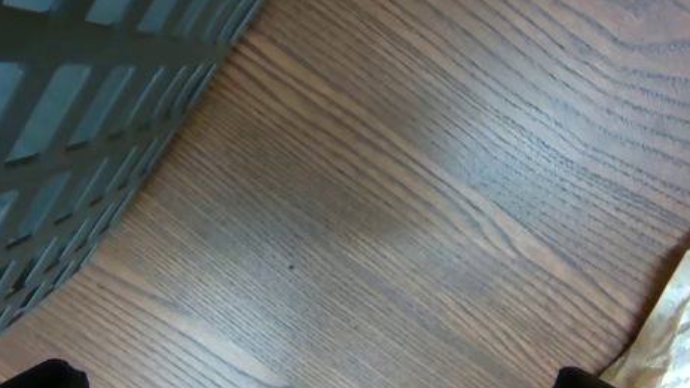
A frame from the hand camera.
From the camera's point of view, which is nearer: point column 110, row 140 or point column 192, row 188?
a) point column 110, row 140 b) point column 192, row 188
a)
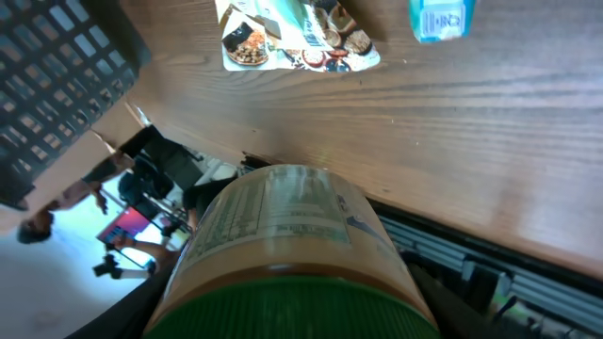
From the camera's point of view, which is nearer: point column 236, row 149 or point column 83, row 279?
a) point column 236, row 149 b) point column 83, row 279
a)
